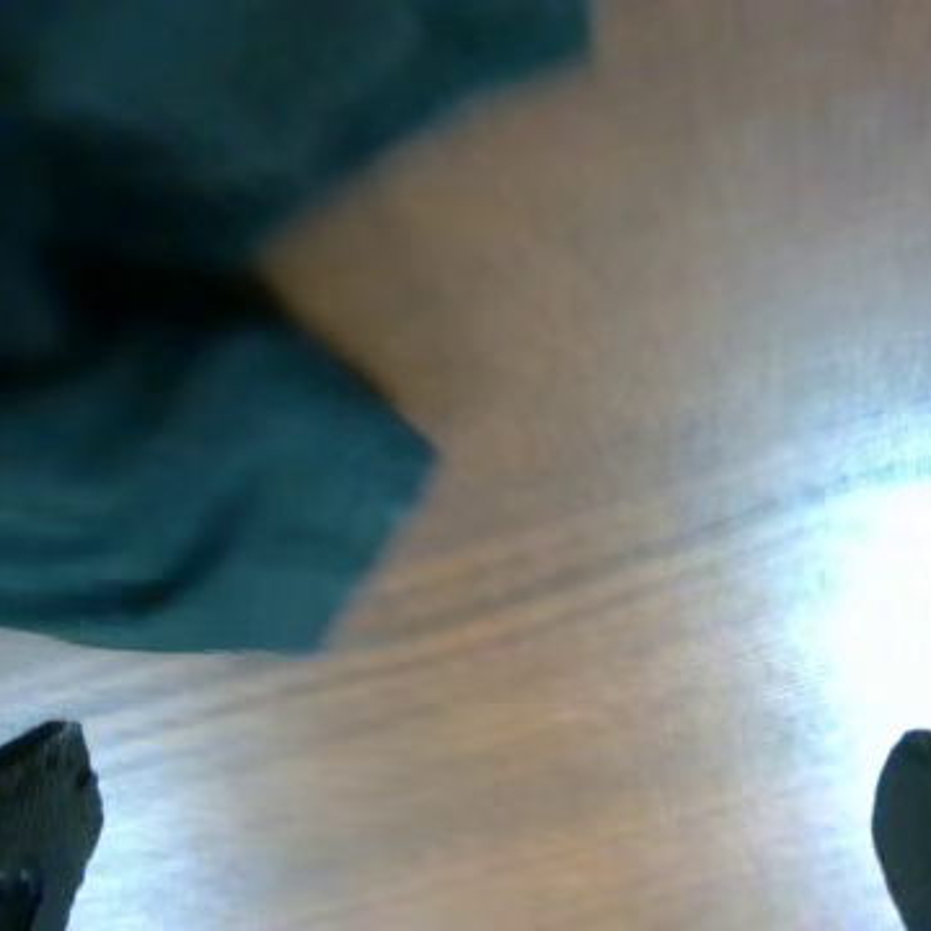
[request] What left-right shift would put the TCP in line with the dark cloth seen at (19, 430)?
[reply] The lateral shift required before the jaws line up with the dark cloth seen at (19, 430) is 111 mm to the left.
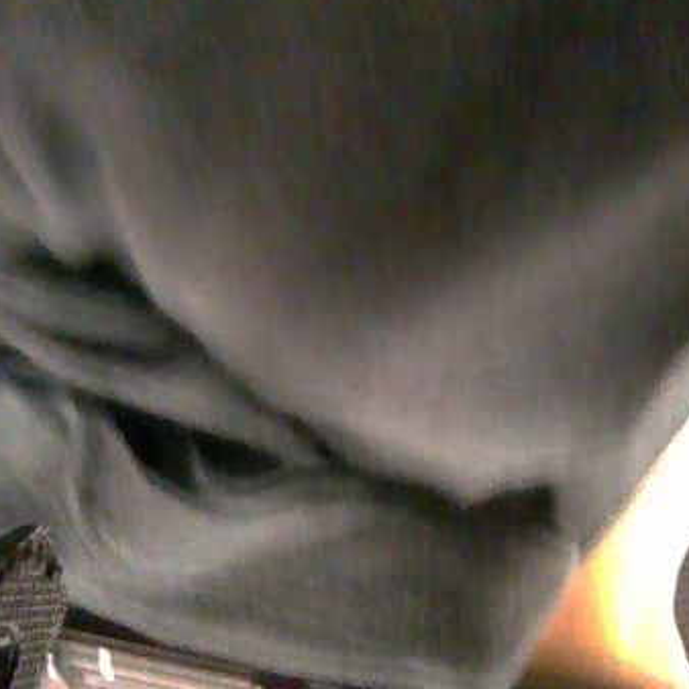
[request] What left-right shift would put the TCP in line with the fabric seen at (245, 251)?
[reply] The lateral shift required before the jaws line up with the fabric seen at (245, 251) is 23 mm to the left.
